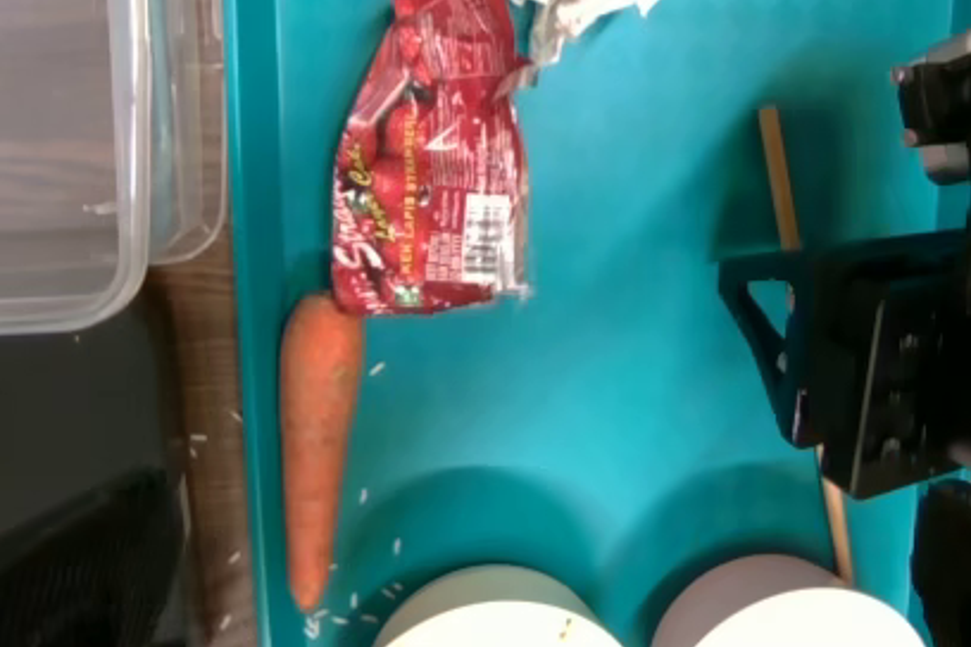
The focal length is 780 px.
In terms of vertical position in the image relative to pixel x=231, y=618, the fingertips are further up.
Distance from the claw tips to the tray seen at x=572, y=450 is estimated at 24 centimetres.
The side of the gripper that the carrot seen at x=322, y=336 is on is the left.
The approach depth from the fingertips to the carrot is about 16 centimetres.
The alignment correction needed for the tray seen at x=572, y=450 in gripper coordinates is 1 centimetre right and 15 centimetres down.
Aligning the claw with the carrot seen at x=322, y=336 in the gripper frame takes 8 centimetres left and 8 centimetres down.
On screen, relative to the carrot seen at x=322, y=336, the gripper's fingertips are lower.
